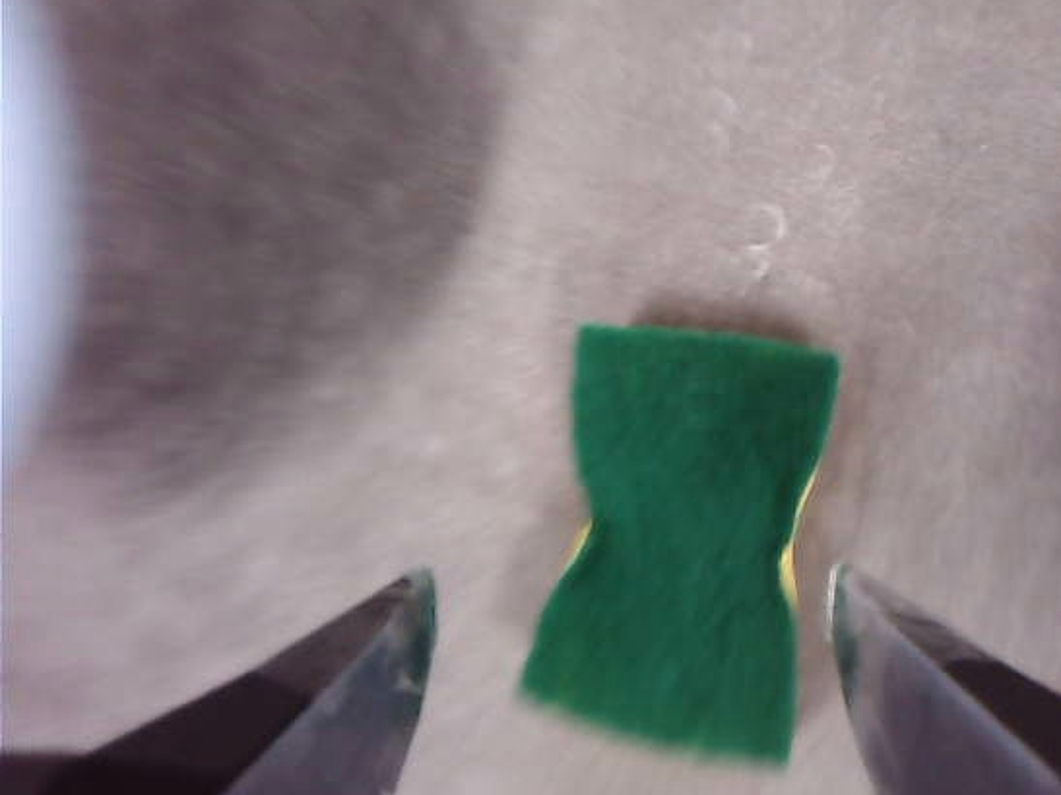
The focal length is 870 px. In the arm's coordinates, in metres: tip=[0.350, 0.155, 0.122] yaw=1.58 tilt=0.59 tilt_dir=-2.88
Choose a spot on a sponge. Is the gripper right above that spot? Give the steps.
Sponge: at (666, 642)
Where the gripper would land: (686, 595)
Gap right in the picture ≈ -0.005 m
Gap up in the picture ≈ -0.011 m
Picture right, in the arm's axes = (cos(yaw), sin(yaw)) = (cos(1.58), sin(1.58)) = (-0.009, 1.000)
Picture up, in the arm's axes = (-sin(yaw), cos(yaw)) = (-1.000, -0.009)
Move = gap right · picture right + gap up · picture up = -0.005 · (-0.009, 1.000) + (-0.011) · (-1.000, -0.009) = (0.011, -0.005) m
New position = tip + move = (0.350, 0.155) + (0.011, -0.005) = (0.361, 0.150) m
Distance to move = √(0.011² + (-0.005)²) = 0.012 m
Lined up (within 0.02 m)? 0.012 < 0.02, so yes
